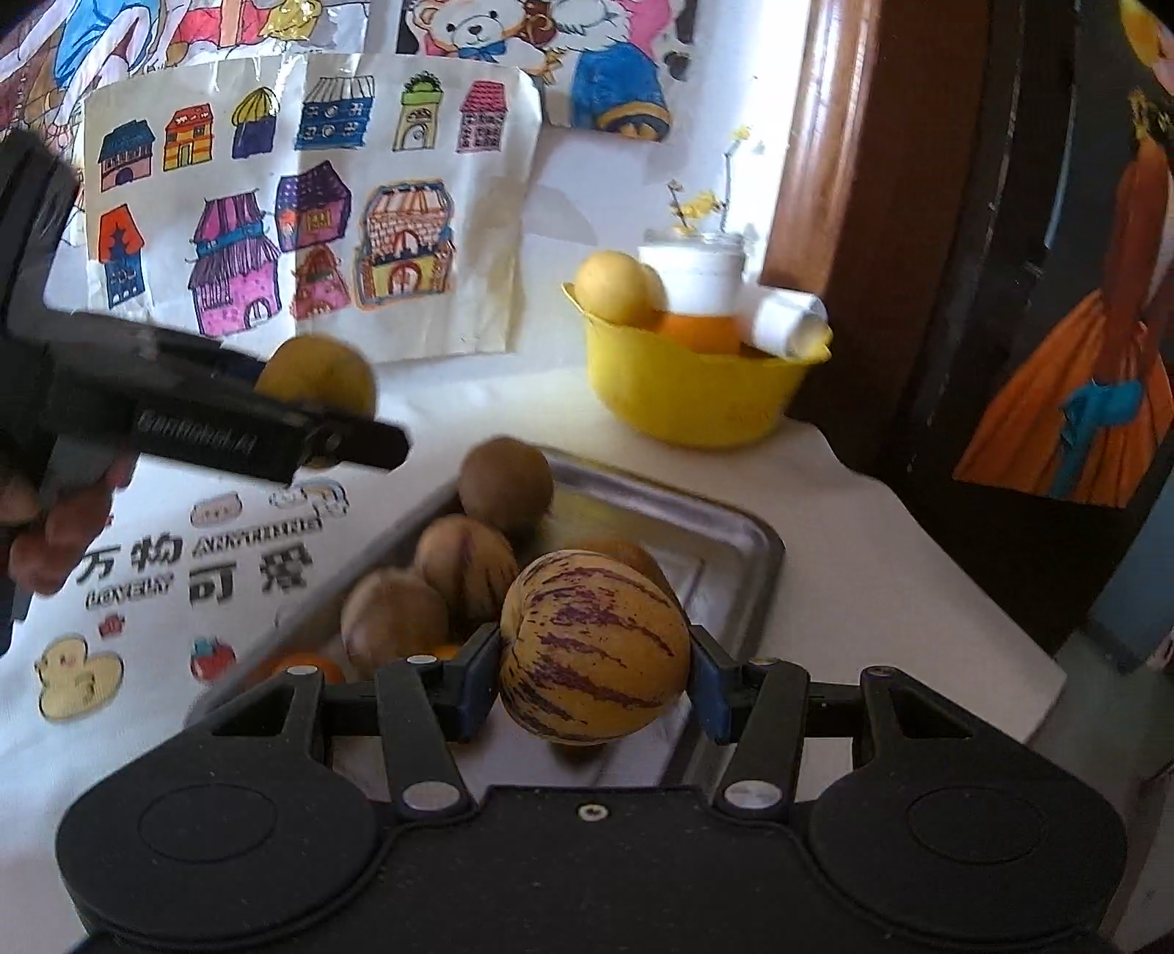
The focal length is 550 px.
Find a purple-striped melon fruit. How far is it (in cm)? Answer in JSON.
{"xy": [596, 647], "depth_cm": 11.1}
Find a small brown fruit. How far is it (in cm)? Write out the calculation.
Pixel: (507, 481)
Edges: (463, 462), (549, 505)
Apparent size = sqrt((549 - 463)**2 + (505 - 462)**2) = 96 px
Real size ~ 5.6 cm
Depth = focal length * real size / apparent size = 550 * 5.6 / 96 = 32.1 cm
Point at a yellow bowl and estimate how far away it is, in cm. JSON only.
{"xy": [679, 395], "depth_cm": 37.2}
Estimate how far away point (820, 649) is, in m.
0.271
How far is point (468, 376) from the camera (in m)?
0.475
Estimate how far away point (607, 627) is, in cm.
11.4
